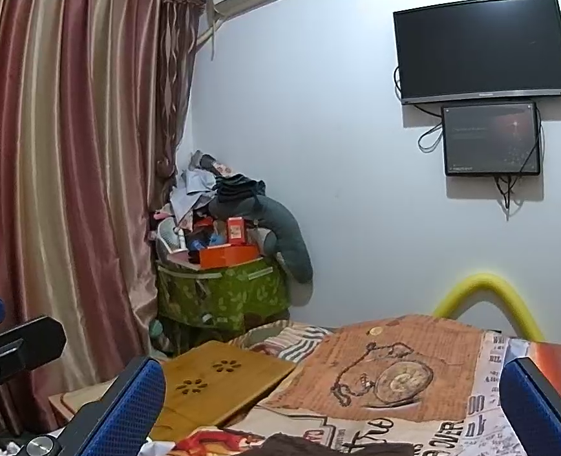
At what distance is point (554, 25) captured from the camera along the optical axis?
112.5 cm

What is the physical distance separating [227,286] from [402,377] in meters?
1.083

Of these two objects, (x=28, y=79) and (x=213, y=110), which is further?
(x=213, y=110)

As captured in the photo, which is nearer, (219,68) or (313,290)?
(313,290)

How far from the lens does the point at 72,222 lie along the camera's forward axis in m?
1.683

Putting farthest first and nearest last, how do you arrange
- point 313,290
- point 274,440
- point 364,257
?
point 313,290
point 364,257
point 274,440

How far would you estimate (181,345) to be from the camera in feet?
6.857

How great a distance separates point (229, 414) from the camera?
2.635ft

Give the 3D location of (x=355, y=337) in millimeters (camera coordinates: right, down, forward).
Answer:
(186, 276, 971)

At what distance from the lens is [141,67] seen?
6.834 feet

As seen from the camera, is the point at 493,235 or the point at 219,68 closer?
the point at 493,235

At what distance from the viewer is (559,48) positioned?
3.712 ft

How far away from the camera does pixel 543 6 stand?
1132 millimetres

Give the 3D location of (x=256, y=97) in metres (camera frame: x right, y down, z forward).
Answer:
(-0.144, -0.715, 2.113)

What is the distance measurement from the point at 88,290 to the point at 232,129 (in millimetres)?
1176

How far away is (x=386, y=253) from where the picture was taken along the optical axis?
5.804 ft

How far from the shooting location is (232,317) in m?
1.757

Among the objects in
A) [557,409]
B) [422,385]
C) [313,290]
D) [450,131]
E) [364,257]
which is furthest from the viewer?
[313,290]

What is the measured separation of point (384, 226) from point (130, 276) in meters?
1.287

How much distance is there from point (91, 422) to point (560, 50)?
1682 millimetres

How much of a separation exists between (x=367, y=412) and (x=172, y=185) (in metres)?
1.850

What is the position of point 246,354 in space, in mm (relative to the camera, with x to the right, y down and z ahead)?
(-103, 363, 1113)

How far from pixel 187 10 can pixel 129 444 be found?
260.1 centimetres
